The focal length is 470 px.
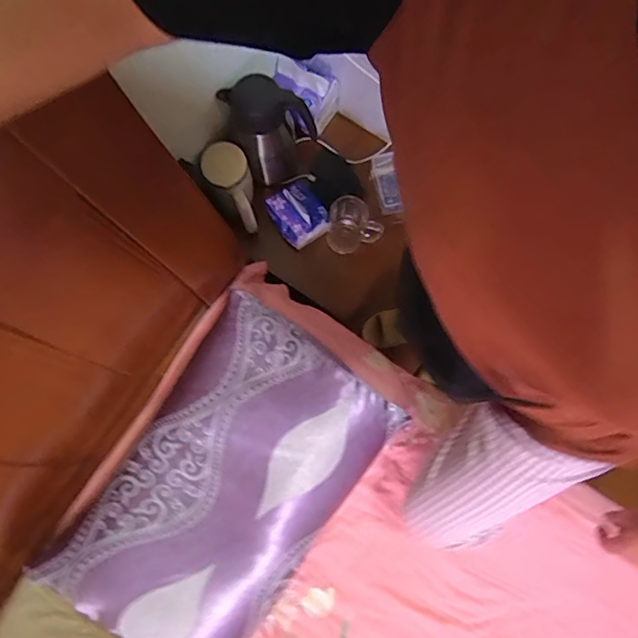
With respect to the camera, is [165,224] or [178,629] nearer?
[165,224]

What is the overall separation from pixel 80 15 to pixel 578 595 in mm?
1115

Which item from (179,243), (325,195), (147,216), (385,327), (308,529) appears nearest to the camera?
(147,216)

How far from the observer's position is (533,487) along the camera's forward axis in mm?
613

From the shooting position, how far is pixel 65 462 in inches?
31.70

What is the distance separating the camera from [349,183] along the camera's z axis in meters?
1.070

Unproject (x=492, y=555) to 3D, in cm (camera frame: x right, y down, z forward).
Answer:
(32.4, 44.3, 88.1)

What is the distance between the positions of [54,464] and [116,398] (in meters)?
0.136

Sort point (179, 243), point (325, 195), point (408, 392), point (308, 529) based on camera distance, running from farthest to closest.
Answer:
point (325, 195) > point (408, 392) > point (308, 529) > point (179, 243)

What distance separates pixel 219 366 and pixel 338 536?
1.291 ft

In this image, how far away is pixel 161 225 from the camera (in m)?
0.671

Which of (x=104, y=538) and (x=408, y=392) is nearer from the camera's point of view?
(x=104, y=538)

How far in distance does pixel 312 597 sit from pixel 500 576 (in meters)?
0.354

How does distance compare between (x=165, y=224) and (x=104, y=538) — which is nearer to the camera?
(x=165, y=224)

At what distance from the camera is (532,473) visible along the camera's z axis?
60.8 centimetres

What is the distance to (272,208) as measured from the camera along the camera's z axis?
3.252ft

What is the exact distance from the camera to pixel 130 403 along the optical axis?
0.888m

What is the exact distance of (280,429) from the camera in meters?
0.815

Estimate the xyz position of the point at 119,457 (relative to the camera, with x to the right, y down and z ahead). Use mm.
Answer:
(-373, 260, 884)

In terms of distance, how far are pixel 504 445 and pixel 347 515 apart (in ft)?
1.290

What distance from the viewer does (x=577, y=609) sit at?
2.867 ft

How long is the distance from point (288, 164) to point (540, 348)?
0.824m

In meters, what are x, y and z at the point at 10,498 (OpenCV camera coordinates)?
(-0.467, 0.272, 0.714)
